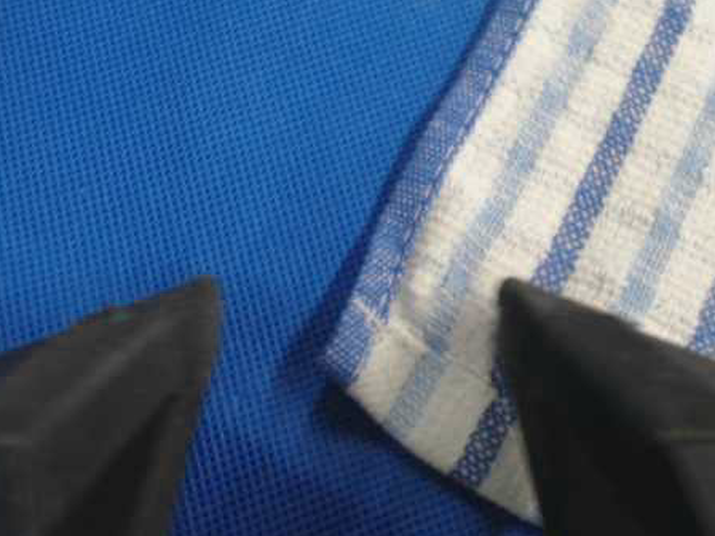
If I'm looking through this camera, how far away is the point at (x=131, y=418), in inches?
Somewhere near 4.8 in.
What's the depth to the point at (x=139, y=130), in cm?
18.3 cm or so.
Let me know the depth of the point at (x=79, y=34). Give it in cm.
19.0 cm from the camera.
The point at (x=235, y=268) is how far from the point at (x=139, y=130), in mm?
Roughly 32 mm in a straight line.
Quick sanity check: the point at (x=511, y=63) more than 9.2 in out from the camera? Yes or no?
No.
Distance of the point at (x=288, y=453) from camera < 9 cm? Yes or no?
No.
